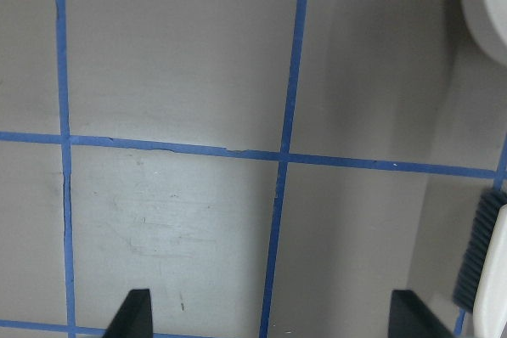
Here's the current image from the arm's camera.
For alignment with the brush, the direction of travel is right.
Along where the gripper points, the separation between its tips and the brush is 25cm.
